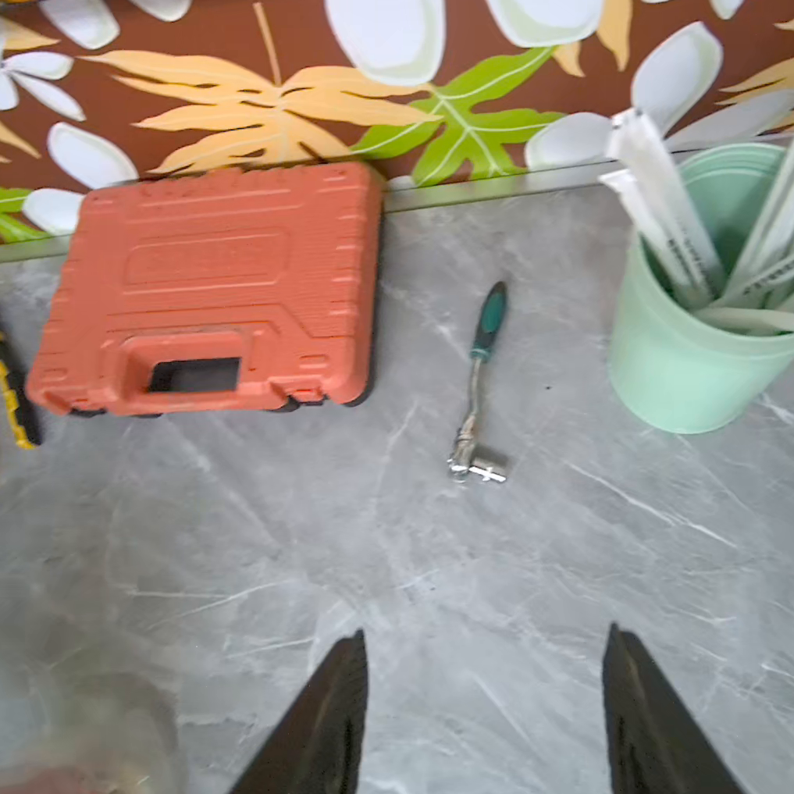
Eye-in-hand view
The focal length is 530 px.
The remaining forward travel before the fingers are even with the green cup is 193 millimeters.
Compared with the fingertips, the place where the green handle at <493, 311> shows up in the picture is higher.
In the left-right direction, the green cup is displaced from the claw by 117 millimeters to the right.
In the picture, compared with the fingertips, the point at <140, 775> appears lower.
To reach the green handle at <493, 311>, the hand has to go right.
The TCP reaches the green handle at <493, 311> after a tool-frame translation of 13 millimeters to the right, 59 millimeters down and 323 millimeters forward.
